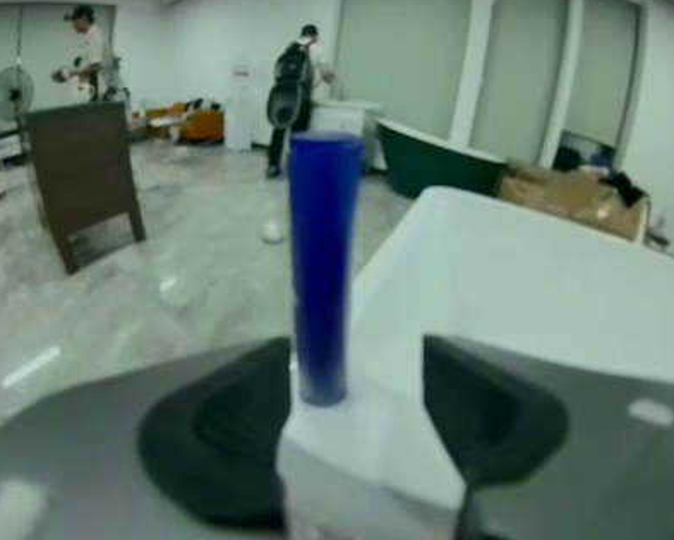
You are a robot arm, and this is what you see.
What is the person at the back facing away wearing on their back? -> a black backpack
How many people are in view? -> two
Report the depth value at the spot at x=527, y=33. Measure in m. -> 1.45
How much more distant from the viewpoint is the spot at x=251, y=81 than the spot at x=323, y=270, in m? -> 2.71
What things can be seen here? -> a blue cylinder, black gripper fingers, white and green tubs, a brown cabinet, a fan, people
Say the depth of the spot at x=201, y=198. Measure in m. -> 1.81
